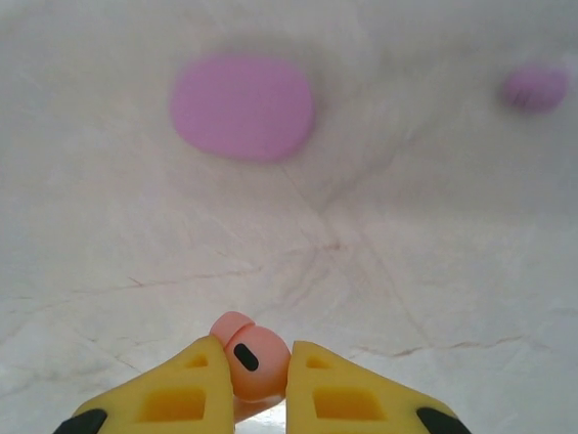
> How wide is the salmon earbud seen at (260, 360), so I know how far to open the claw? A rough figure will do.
12 millimeters
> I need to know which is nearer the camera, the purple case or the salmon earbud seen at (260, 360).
the salmon earbud
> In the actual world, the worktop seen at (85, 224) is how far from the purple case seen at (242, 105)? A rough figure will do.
102 millimeters
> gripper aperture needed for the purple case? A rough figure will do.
41 millimeters
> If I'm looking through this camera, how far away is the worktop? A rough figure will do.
201 millimeters
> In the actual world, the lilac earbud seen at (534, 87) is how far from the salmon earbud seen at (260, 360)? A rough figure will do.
154 millimeters
